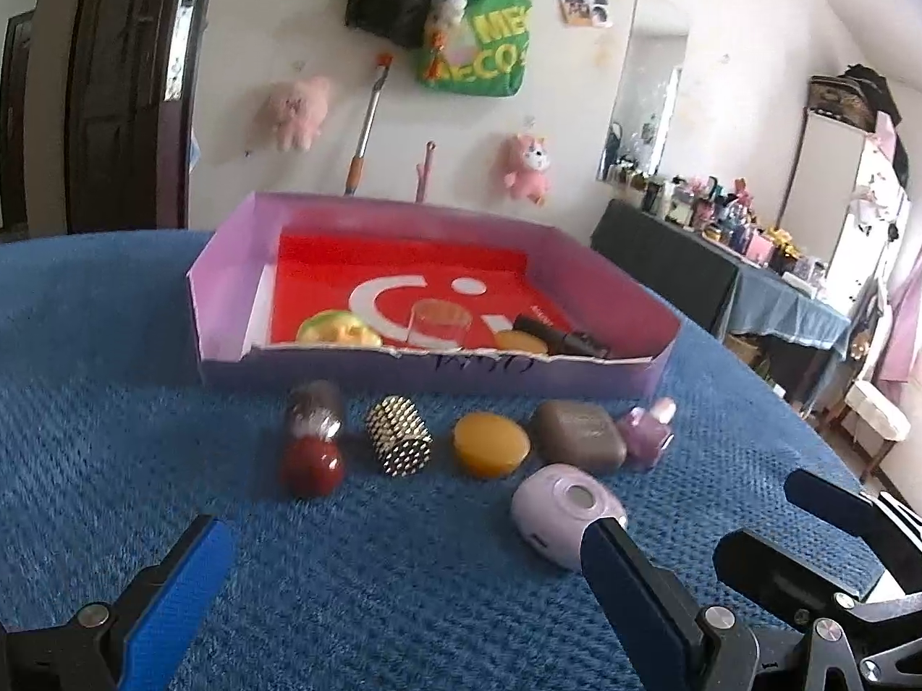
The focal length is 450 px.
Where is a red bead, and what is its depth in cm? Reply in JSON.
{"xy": [313, 464], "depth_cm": 17.7}
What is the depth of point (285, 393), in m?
0.24
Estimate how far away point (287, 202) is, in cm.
37.6
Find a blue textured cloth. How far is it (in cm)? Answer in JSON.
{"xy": [389, 673], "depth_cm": 12.8}
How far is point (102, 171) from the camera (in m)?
0.77
